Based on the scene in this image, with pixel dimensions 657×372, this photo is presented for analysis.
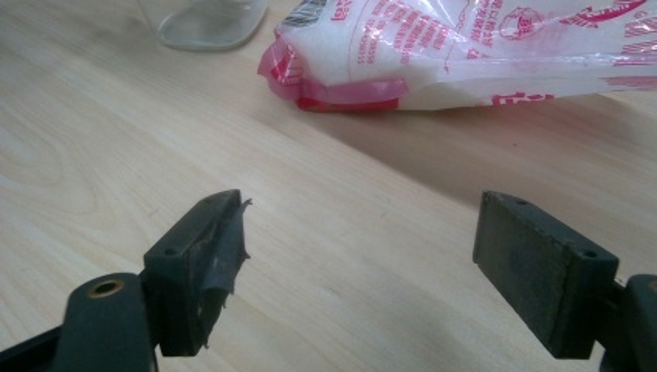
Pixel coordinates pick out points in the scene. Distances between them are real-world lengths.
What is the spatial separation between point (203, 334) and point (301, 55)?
0.134m

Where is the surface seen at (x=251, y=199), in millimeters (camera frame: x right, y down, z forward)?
(-37, 6, 163)

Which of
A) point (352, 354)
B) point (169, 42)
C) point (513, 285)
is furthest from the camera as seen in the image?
point (169, 42)

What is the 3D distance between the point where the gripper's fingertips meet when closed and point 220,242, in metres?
0.047

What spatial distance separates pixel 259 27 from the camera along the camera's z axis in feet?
0.802

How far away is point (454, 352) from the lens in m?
0.122

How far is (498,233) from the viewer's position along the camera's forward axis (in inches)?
3.53

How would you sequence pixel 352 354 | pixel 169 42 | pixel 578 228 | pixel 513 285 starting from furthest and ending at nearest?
pixel 169 42 > pixel 578 228 > pixel 352 354 > pixel 513 285

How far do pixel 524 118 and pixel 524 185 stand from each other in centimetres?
4.5

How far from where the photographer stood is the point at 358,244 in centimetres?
14.7

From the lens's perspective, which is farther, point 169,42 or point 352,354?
point 169,42

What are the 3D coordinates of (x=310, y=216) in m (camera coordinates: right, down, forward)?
(-0.008, 0.014, 0.156)

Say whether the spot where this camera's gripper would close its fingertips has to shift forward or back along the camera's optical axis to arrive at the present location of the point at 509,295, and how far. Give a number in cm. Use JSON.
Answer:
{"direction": "back", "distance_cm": 2.8}

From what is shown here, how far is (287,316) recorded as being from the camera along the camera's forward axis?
13.2cm

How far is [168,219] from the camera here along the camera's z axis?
0.521ft

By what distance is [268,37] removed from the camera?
0.235 m

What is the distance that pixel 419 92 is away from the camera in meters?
0.147

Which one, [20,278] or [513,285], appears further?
[20,278]

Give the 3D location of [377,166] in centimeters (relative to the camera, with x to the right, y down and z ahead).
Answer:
(2.5, -1.0, 17.0)

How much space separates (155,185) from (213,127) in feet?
0.145

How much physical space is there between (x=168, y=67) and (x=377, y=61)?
0.152 meters

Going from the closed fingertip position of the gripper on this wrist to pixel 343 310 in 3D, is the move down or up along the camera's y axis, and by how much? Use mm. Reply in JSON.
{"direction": "down", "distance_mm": 42}

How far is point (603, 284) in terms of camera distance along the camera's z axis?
64 mm

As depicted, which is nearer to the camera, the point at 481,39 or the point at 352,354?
the point at 352,354

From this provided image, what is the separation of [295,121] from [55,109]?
0.498 feet

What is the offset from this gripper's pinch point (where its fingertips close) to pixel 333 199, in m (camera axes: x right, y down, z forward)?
(-0.006, 0.000, 0.048)

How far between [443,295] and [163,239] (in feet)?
0.351
